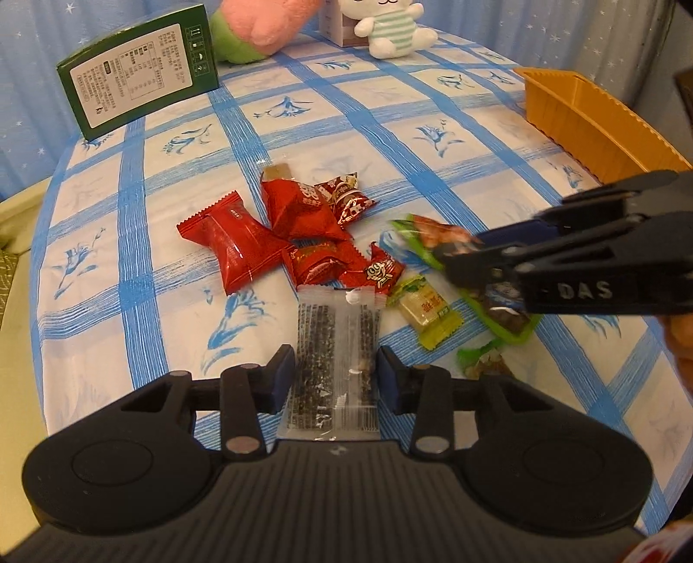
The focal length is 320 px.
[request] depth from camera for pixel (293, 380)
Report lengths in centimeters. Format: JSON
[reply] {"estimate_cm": 14.1}
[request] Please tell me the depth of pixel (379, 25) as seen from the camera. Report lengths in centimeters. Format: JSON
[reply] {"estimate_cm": 37.6}
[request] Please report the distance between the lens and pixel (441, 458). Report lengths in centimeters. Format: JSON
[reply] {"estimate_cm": 5.6}
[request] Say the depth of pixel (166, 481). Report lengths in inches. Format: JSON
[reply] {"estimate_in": 1.8}
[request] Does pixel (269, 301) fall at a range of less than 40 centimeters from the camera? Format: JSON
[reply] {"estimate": true}
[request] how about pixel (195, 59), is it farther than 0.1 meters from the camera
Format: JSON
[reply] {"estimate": true}
